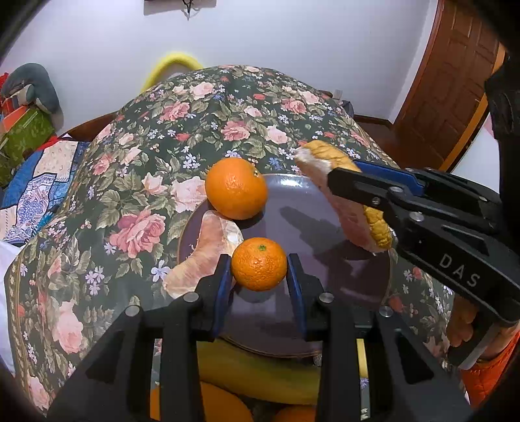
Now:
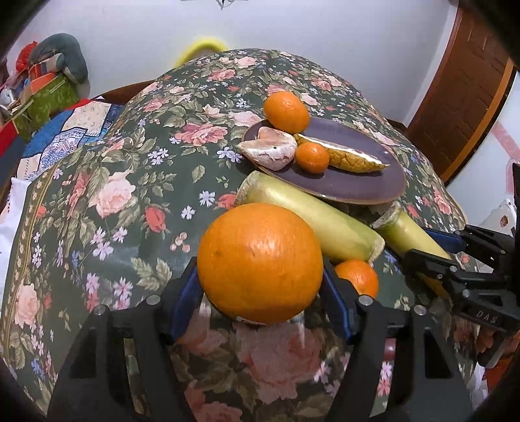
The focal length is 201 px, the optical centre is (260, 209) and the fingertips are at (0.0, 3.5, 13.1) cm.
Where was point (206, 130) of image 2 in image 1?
[143, 224]
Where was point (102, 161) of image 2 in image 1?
[49, 286]
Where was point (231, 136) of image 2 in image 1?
[168, 235]
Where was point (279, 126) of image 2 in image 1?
[225, 213]
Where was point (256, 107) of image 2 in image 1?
[206, 167]
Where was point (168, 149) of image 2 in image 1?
[103, 267]
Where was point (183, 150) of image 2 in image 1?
[118, 268]
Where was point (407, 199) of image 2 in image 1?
[391, 292]
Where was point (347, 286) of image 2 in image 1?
out of view
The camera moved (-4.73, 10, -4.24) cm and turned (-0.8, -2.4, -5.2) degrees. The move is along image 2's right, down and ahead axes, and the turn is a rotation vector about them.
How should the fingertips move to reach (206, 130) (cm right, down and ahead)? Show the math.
In image 1: (143, 224)
Lens distortion: too large to triangulate
Depth by eye ≈ 22.7 cm
Right of the camera ≈ -6.7 cm
Down from the camera ≈ -9.7 cm
Offset = (right, down, depth) − fingertips = (-6.7, -9.7, 22.7) − (0.0, 3.5, 13.1) = (-6.7, -13.2, 9.6) cm
Between the fingers? no
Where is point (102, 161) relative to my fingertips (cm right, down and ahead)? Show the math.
In image 1: (49, 286)
Lens distortion: too large to triangulate
Depth by eye ≈ 14.5 cm
Right of the camera ≈ -15.3 cm
Down from the camera ≈ -4.7 cm
Offset = (right, down, depth) − fingertips = (-15.3, -4.7, 14.5) − (0.0, 3.5, 13.1) = (-15.3, -8.2, 1.4) cm
Between the fingers? no
